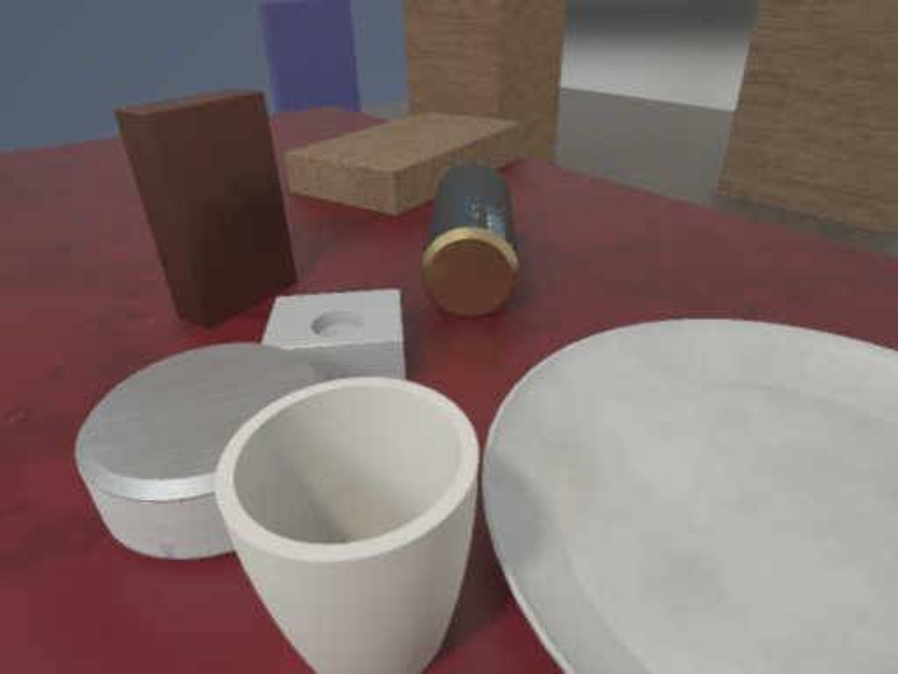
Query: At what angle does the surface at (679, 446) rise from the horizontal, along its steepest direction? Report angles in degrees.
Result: Approx. 0°.
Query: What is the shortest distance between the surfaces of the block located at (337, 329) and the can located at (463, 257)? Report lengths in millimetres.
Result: Approx. 17 mm.
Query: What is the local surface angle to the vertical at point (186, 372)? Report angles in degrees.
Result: Approx. 90°.
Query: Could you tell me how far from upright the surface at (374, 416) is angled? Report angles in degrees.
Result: Approx. 3°.
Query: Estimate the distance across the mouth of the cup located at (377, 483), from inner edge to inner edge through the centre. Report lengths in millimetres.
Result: Approx. 53 mm.
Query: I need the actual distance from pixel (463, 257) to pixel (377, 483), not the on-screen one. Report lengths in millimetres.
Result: Approx. 152 mm.
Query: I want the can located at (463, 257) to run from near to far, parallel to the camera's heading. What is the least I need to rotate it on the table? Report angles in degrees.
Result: Approx. 4°.
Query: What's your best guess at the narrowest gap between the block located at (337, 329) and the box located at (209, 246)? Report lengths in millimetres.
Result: Approx. 43 mm.
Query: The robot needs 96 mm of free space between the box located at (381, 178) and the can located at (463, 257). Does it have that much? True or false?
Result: False.
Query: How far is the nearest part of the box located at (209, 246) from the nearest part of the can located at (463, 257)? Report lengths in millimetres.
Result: Approx. 83 mm.
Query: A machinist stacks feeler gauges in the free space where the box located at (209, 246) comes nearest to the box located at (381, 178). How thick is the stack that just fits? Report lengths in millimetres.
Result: Approx. 129 mm.
